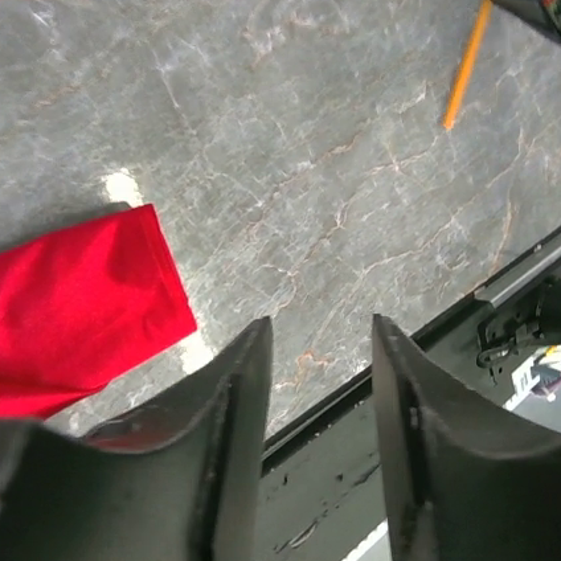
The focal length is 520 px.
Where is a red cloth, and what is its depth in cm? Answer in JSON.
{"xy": [23, 332], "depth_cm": 24.6}
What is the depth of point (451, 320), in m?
0.463
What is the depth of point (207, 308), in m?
0.321
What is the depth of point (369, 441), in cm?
41.8
